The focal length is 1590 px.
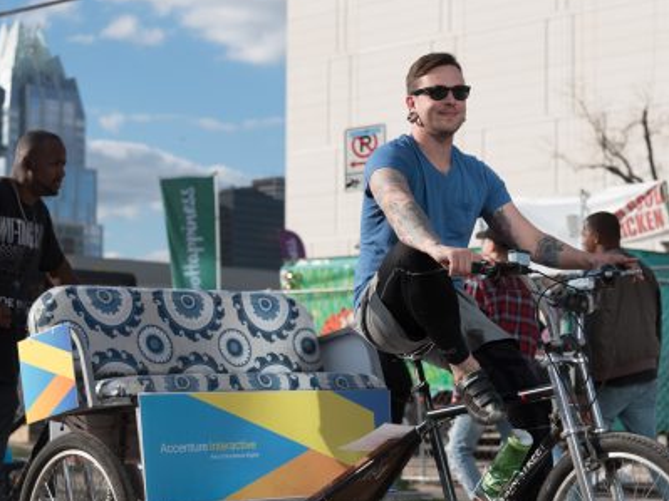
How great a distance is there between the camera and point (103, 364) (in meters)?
6.34

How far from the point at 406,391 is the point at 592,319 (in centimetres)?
235

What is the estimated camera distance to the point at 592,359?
8782 millimetres

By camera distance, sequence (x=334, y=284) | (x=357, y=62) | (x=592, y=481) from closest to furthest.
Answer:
(x=592, y=481) → (x=334, y=284) → (x=357, y=62)

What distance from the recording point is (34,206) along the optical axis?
7034 mm

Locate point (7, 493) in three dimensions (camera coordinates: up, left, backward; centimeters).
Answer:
(-118, 158, -768)

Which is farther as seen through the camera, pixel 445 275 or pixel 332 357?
pixel 332 357

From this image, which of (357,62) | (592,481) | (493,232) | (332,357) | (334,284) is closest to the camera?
(592,481)

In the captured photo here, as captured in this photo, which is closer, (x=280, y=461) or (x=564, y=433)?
(x=564, y=433)

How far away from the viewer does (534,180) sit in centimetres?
5797

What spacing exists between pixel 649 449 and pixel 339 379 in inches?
77.6

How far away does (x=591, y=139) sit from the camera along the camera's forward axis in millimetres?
54878

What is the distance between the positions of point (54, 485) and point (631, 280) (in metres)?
3.59

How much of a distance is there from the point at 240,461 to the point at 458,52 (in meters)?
55.9

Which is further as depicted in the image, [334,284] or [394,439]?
[334,284]

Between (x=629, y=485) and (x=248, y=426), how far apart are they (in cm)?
169

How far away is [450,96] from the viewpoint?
5.45m

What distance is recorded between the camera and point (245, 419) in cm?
597

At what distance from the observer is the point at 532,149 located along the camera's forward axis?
58.0 m

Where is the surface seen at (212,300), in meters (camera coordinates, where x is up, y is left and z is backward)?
(-0.22, 0.53, -6.86)

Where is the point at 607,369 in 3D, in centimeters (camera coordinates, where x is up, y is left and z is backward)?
(-65, -150, -873)

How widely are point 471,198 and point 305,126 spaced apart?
6101 cm

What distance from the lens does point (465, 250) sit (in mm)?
4891
